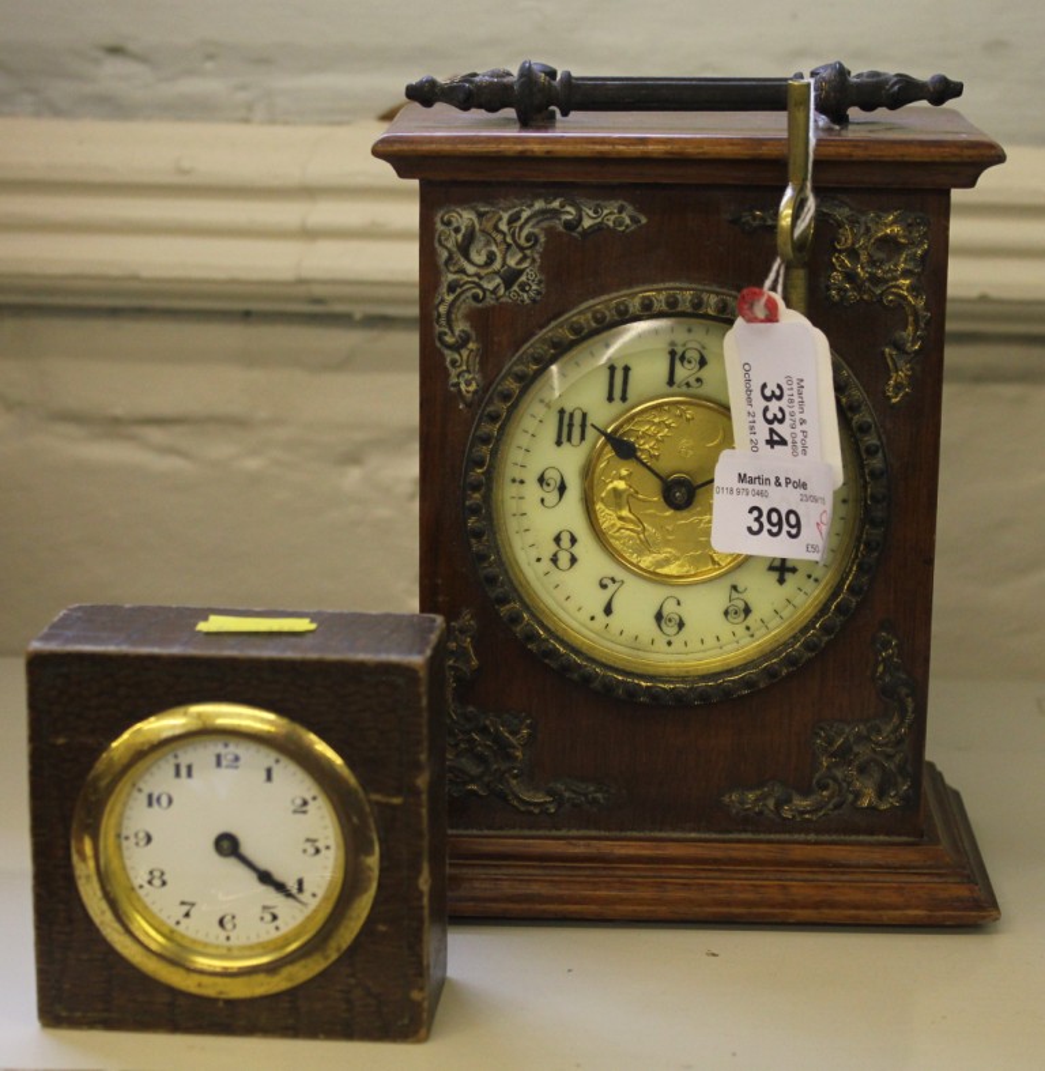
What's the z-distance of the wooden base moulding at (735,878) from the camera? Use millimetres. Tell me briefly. 909 mm or so.
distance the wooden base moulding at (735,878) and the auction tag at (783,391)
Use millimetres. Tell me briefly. About 159 mm apart.
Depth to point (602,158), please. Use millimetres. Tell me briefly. 869 mm, roughly.
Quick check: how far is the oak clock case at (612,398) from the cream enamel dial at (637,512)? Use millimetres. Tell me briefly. Somewhere around 37 mm.
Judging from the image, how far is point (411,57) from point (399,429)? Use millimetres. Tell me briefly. It comes to 150 mm.
